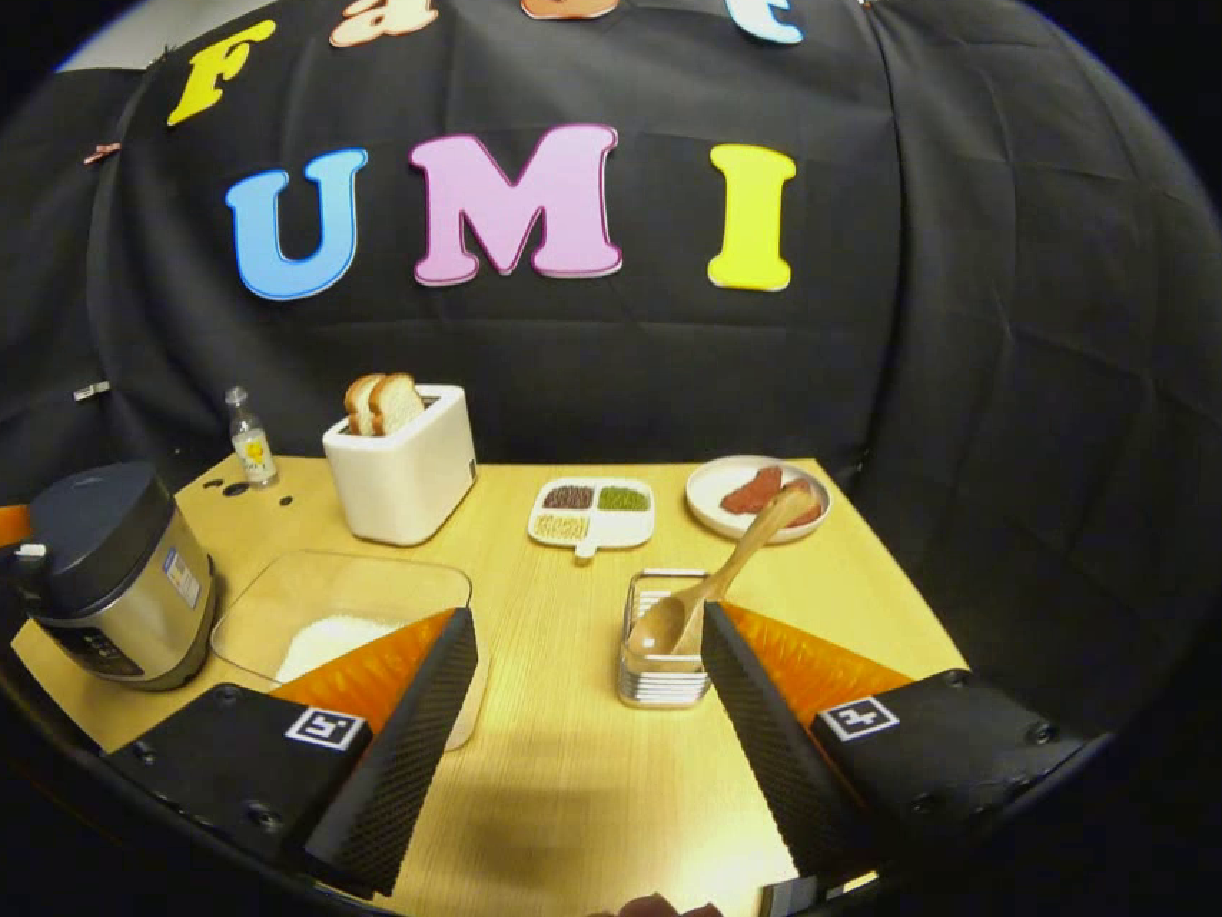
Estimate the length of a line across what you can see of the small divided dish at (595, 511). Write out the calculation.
Real span: about 16.4 cm
Opposite edges: (528, 519), (654, 519)
Span in the image = 654 - 528 = 126 px
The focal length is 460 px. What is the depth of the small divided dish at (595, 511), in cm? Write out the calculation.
Distance = focal length * real span / span in the image = 460 * 16.4 / 126 = 59.9 cm
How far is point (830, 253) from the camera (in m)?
0.765
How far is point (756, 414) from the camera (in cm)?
87.3
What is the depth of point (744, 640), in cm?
11.1
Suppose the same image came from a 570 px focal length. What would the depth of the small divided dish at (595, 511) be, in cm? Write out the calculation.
Distance = focal length * real span / span in the image = 570 * 16.4 / 126 = 74.2 cm
